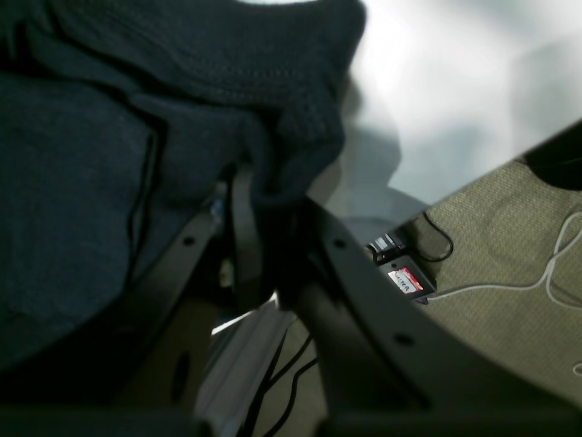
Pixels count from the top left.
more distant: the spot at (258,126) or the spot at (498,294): the spot at (498,294)
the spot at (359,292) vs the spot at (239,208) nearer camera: the spot at (359,292)
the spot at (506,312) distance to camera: 0.913 m
